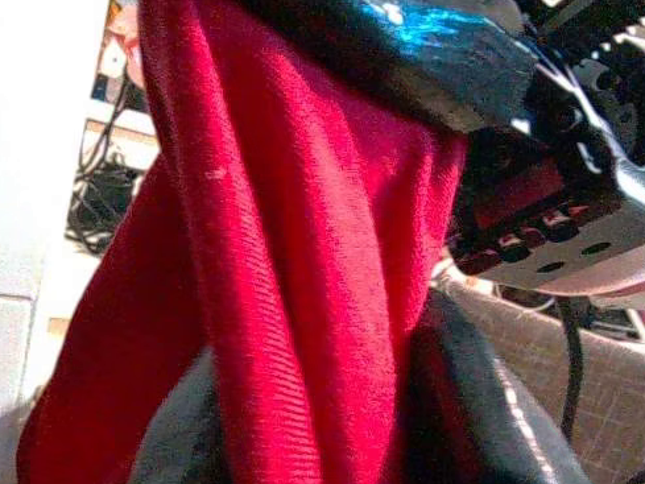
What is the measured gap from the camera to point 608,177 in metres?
0.099

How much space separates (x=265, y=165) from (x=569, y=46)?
0.071 m

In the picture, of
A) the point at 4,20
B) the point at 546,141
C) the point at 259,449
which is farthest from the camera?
the point at 4,20

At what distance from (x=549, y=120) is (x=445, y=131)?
2.7 cm

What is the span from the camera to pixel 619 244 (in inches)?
4.64

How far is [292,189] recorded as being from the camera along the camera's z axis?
6.2 cm

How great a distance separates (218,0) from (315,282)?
0.125ft

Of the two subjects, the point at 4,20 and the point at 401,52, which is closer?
the point at 401,52

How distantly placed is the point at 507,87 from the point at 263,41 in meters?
0.041

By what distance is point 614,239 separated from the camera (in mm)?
115

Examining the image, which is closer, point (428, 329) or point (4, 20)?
point (428, 329)

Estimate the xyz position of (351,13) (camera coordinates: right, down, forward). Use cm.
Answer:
(0.4, -2.9, 6.9)

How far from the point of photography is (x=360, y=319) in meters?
0.063

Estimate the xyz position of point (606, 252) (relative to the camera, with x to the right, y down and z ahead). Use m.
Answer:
(0.061, 0.002, 0.120)

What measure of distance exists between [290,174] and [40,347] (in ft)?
1.066

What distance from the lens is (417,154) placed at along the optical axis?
0.082m

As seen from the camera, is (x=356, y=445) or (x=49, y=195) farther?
(x=49, y=195)

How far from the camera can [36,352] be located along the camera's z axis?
323 millimetres

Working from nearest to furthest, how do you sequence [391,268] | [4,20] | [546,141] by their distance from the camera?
[391,268]
[546,141]
[4,20]

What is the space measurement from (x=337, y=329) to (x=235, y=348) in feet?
0.039

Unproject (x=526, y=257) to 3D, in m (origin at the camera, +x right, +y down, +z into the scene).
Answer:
(0.043, 0.003, 0.116)

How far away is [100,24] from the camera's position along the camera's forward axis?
1.017 feet

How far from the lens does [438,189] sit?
0.279ft
